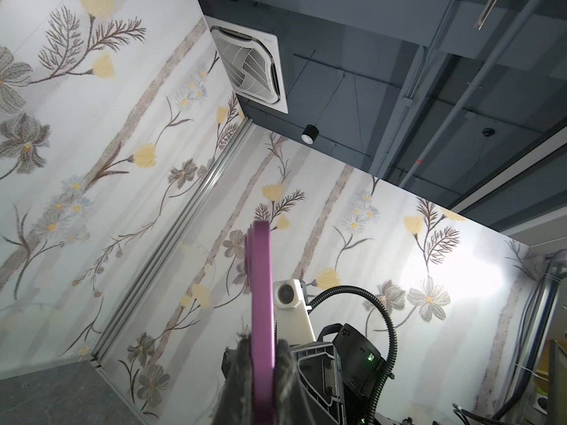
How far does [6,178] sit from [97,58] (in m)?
0.273

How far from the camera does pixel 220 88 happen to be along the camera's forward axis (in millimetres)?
825

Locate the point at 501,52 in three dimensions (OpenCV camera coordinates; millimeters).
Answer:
(1330, -927, 1630)

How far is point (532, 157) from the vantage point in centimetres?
215.1

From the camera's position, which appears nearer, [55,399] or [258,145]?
[55,399]

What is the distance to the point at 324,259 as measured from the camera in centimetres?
82.8

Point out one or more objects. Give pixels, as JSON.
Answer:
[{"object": "dark ceiling", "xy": [443, 59]}, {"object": "white air vent", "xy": [249, 63]}]

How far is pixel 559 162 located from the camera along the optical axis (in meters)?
2.364

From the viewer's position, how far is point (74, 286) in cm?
65.0

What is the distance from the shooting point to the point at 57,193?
0.514 meters

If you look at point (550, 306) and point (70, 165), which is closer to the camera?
point (70, 165)

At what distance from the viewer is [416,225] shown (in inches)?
32.50

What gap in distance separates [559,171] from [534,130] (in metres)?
0.402

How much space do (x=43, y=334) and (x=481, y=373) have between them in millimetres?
1133

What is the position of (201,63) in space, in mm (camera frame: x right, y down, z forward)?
(-242, -408, 710)

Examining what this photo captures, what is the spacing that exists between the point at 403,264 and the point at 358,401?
1.823 ft

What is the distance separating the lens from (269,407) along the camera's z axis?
7.5cm

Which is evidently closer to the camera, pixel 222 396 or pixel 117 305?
pixel 222 396
